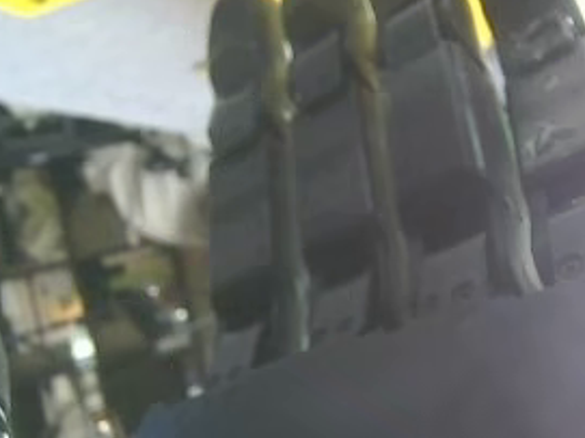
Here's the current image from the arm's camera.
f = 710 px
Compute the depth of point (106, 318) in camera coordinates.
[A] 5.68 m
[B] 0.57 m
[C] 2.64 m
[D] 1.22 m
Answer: D
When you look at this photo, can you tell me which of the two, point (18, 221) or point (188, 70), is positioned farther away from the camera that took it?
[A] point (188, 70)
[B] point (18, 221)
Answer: B
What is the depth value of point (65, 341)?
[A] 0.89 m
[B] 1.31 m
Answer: B
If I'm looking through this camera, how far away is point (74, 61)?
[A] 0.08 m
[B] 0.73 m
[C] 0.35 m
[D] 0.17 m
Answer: C
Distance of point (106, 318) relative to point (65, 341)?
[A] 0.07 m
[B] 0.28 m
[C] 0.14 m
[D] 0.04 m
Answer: C
